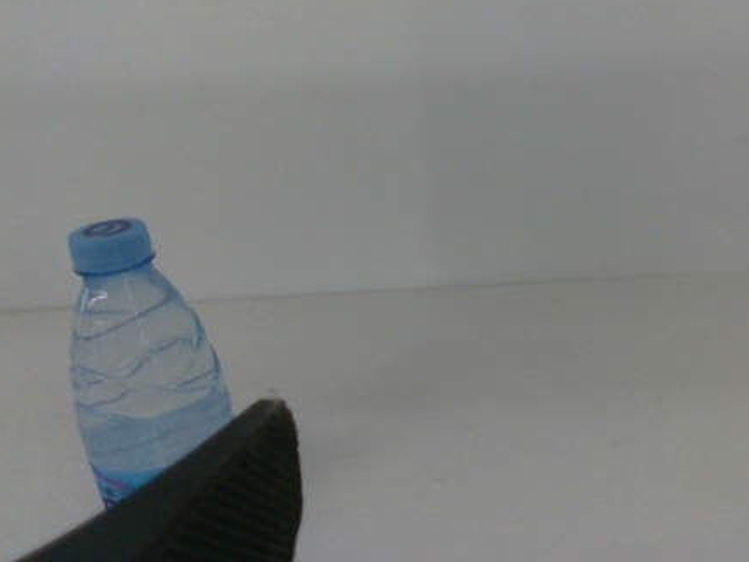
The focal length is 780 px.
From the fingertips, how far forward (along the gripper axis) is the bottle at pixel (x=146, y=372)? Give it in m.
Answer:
about 0.198 m
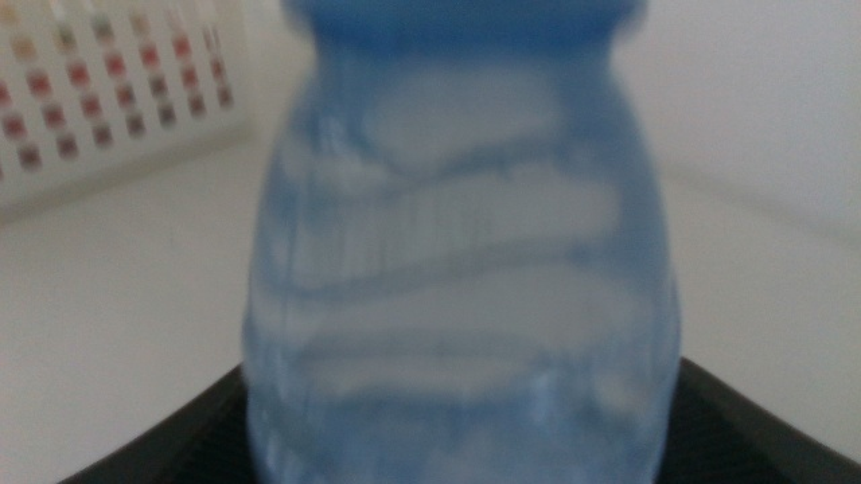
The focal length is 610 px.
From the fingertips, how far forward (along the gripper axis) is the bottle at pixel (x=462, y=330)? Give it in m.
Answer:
about 0.082 m
